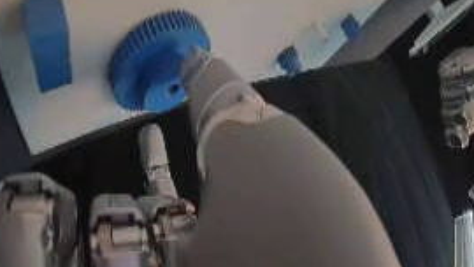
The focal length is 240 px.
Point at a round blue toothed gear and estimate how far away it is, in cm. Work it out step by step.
Pixel: (155, 58)
Edges: (130, 111), (181, 10)
Span in the image = √((181 - 130)² + (111 - 10)²) = 113 px
Physical span ≈ 5.5 cm
Distance from the camera = focal length · physical span / span in the image = 240 · 5.5 / 113 = 11.7 cm
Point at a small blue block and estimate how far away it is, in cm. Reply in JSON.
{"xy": [48, 30], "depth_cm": 5.1}
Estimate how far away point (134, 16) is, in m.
0.093
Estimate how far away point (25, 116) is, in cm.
9.6
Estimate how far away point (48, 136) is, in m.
0.120
